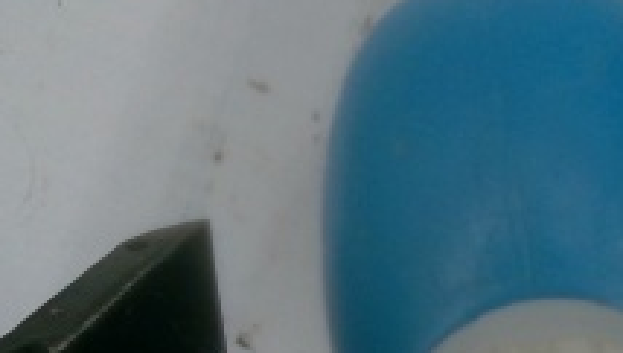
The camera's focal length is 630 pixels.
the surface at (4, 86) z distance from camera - 27.2 centimetres.
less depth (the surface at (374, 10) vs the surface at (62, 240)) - The surface at (374, 10).
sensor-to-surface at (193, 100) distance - 25.2 centimetres.
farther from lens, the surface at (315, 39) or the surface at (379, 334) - The surface at (315, 39).
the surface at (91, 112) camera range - 26.4 centimetres.
